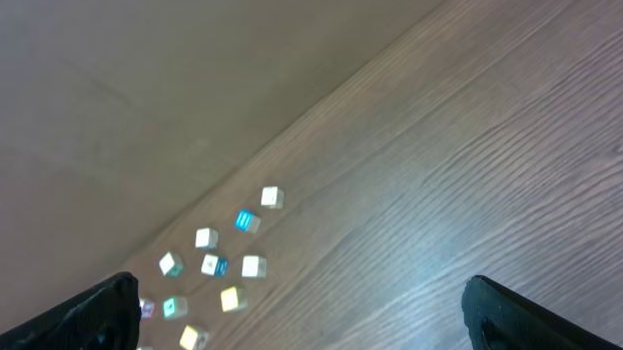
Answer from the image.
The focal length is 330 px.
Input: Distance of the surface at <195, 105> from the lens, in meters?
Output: 0.503
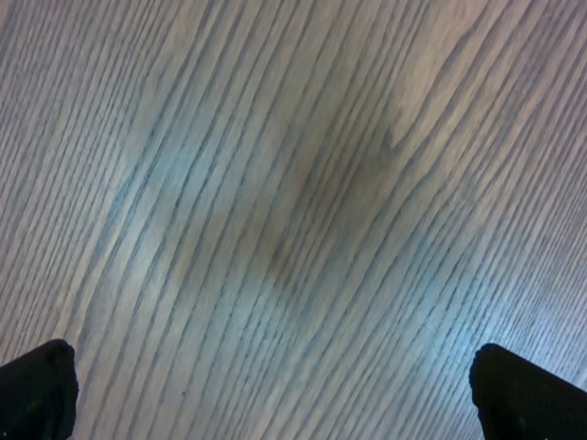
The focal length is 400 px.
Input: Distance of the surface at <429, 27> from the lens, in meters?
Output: 0.206
